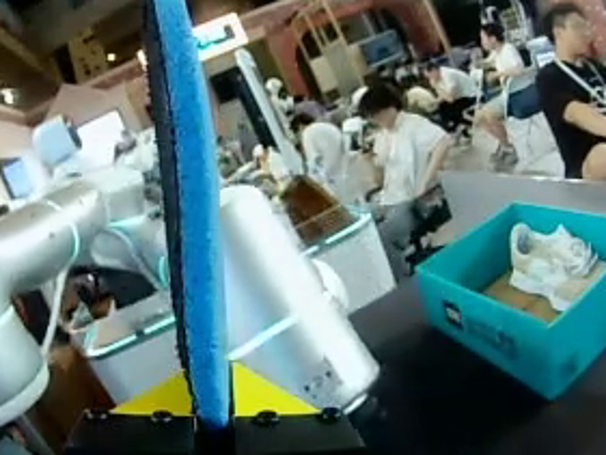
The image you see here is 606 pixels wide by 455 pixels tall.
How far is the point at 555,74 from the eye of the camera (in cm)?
176.5

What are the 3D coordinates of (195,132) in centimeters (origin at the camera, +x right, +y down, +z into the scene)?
(-2.0, -1.8, 8.1)

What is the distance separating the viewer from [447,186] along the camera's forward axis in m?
2.002

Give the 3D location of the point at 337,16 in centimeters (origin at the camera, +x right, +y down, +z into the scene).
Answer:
(63.4, -322.9, 649.1)

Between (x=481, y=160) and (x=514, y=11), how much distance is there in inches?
107.92

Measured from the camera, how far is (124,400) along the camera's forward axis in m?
1.456

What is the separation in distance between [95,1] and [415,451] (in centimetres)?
732.4

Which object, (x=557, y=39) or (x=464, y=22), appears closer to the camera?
(x=557, y=39)

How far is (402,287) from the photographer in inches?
44.34

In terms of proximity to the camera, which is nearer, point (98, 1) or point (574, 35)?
point (574, 35)

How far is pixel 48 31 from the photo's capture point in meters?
5.886

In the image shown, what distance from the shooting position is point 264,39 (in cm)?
673.1

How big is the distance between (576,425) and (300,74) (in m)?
6.837

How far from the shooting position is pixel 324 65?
21.695 ft

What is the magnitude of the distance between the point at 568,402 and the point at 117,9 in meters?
7.335

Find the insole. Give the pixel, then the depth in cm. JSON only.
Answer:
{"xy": [186, 167], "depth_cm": 8.1}

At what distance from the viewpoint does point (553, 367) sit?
1.845 feet

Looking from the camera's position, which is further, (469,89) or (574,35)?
(469,89)
